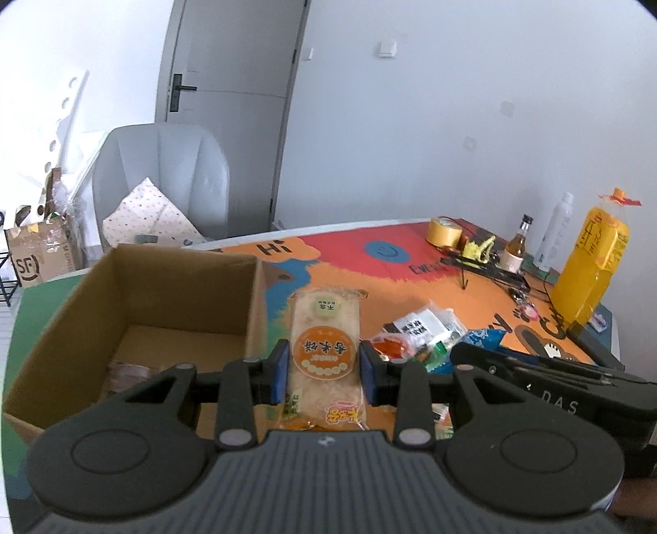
Tell me the distance from the viewpoint to the surface at [74, 252]. No need to be exact.
1221 millimeters
Please compare the surface at [264, 76] and the surface at [205, 294] and say which is nearer to the camera.
the surface at [205, 294]
What's the depth to the surface at [553, 180]? No need to be exact.
714 millimeters
How far is the surface at [205, 294] located from the surface at [318, 33]? No need to be exact.
1883 millimeters
distance from camera to the surface at [318, 33]? No need to be exact.
1434 millimeters
